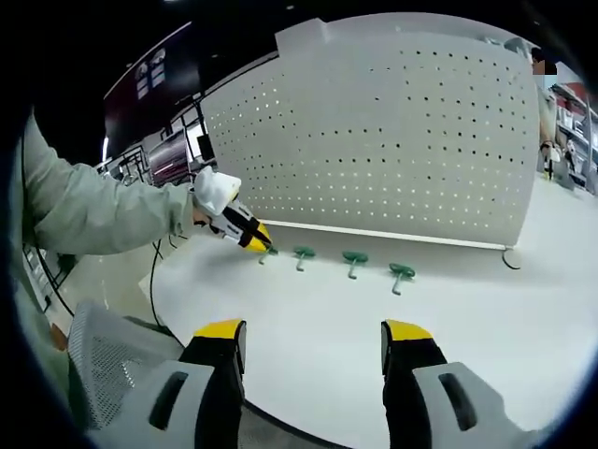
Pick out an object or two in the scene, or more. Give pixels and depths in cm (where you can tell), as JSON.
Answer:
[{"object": "thin black cable", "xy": [152, 281]}, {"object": "pegboard", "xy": [392, 140], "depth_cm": 26.7}, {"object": "hooks", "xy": [354, 259], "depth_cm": 32.7}]

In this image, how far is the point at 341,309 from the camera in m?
0.26

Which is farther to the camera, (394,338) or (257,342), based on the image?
(257,342)

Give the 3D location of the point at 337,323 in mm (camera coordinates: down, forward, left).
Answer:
(122, 239, -36)

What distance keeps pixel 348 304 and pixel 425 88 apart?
335 millimetres

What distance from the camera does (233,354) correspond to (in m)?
0.07

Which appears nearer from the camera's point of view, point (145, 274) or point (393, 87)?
point (393, 87)

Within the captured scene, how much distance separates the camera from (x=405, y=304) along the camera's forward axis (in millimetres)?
237

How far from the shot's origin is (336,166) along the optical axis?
33.9 centimetres

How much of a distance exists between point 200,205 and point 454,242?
467 millimetres

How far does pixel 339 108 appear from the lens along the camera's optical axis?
27.4 cm

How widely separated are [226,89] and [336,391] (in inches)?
22.06

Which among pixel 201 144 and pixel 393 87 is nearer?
pixel 393 87

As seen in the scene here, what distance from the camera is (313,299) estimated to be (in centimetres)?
28.0

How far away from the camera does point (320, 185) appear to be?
0.38 meters

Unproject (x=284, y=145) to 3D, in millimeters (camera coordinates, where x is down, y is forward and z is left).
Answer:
(-165, 359, 50)

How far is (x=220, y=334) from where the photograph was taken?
8.1 centimetres

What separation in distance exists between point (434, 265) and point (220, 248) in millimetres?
460
